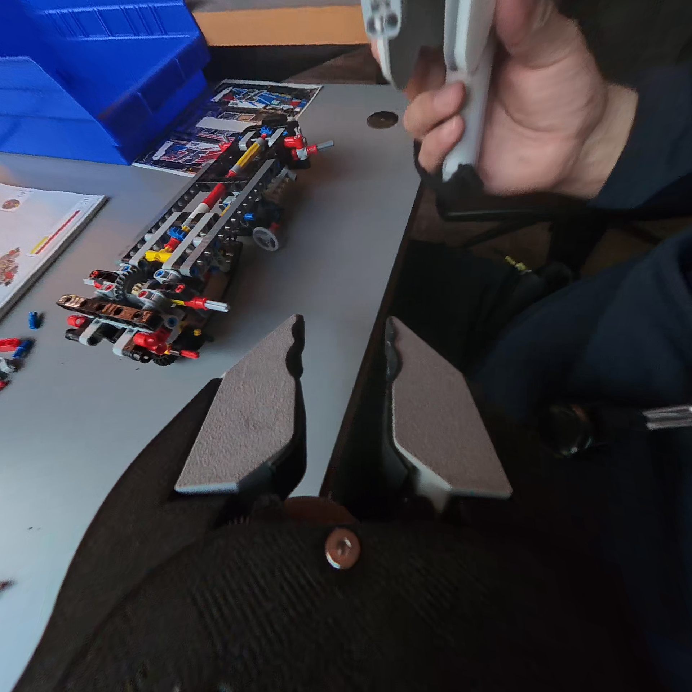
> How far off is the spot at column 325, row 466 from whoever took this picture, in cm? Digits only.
17.0
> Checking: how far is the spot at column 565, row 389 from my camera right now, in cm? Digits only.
15.9
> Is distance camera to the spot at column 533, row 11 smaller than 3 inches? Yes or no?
no
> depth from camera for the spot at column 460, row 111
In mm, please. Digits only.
180
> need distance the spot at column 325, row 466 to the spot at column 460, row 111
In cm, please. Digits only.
23.2
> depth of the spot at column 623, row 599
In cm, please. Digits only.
11.2
